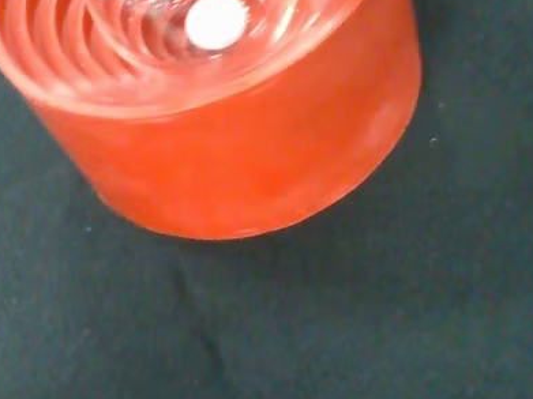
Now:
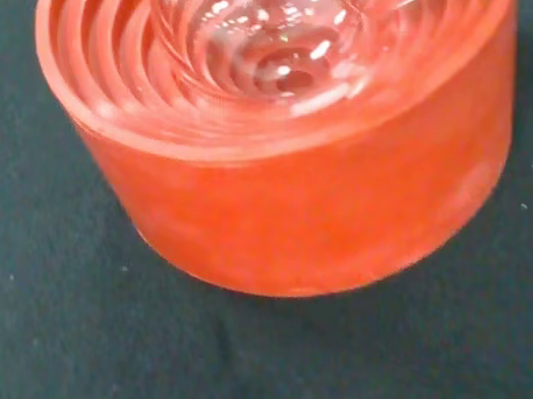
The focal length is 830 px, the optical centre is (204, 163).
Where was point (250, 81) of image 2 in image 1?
[182, 48]
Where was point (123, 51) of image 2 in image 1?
[66, 34]
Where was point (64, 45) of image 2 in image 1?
[13, 31]
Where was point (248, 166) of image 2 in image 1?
[176, 119]
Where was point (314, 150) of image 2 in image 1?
[231, 100]
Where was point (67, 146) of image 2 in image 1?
[31, 126]
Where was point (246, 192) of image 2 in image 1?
[179, 143]
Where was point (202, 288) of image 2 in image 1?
[159, 238]
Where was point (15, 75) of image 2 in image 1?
out of view
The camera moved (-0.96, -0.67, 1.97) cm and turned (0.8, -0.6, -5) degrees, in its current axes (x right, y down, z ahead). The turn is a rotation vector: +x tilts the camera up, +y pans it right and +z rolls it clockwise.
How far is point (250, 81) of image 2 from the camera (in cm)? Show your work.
Match in image 1: (182, 48)
Lens distortion: small
Without the rotation = (182, 48) rotated by (-0.8, 0.6, 5) degrees = (200, 59)
Parallax in x = 200 - 250 = -50 px
Pixels from centre = 200 - 204 = -4 px
Depth = (focal length × move right - pixels from centre × move ahead) / parallax = (830 × (-0.96) - (-4) × 1.97) / (-50) = (-796.8 - (-7.88)) / (-50) = -788.92 / (-50) = 15.8 cm
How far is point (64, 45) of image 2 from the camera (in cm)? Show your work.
Match in image 1: (13, 31)
Lens distortion: small
Without the rotation = (13, 31) rotated by (-0.8, 0.6, 5) degrees = (34, 27)
Parallax in x = 34 - 64 = -30 px
Pixels from centre = 34 - 204 = -170 px
Depth = (focal length × move right - pixels from centre × move ahead) / parallax = (830 × (-0.96) - (-170) × 1.97) / (-30) = (-796.8 - (-334.9)) / (-30) = -461.9 / (-30) = 15.4 cm
